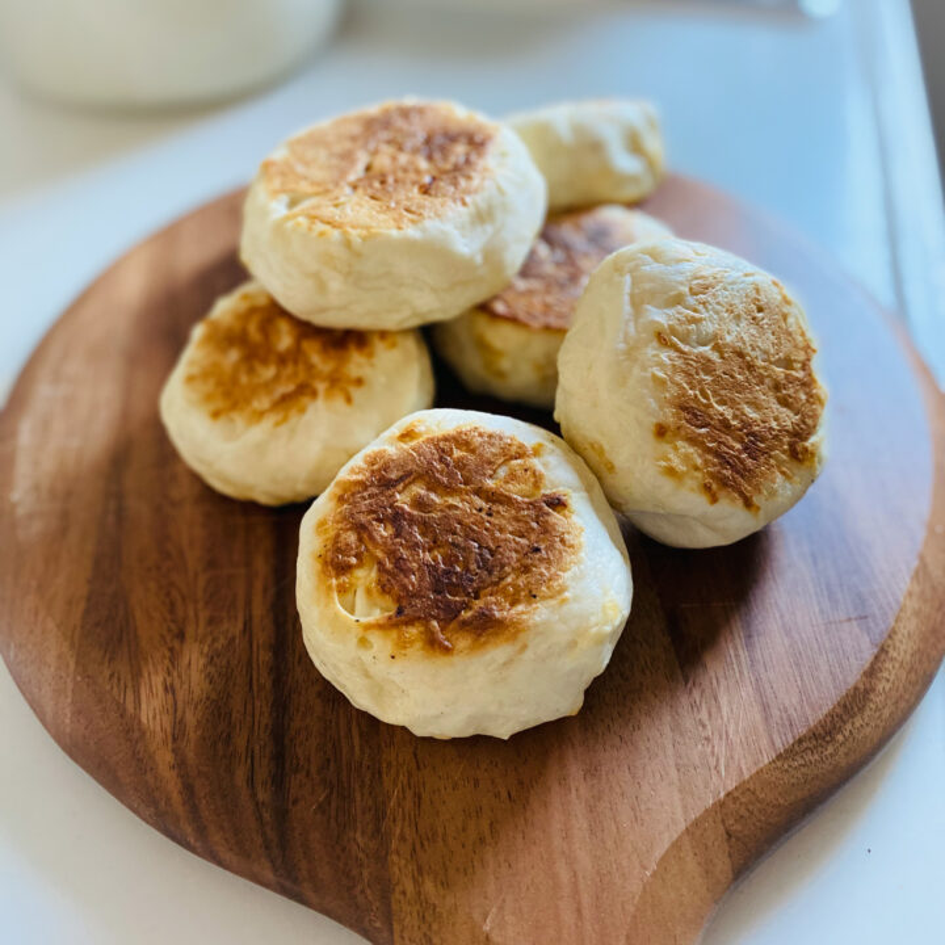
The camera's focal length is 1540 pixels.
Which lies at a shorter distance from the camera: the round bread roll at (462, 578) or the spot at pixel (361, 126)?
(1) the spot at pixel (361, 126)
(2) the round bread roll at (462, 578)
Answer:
2
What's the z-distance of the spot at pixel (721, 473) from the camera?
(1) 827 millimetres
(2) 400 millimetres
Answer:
2
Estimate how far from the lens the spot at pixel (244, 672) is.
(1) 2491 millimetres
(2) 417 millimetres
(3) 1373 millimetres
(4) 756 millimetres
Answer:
2
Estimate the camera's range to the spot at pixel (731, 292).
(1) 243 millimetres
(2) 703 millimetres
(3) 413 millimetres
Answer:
3
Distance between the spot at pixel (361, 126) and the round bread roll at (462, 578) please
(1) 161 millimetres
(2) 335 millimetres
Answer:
1
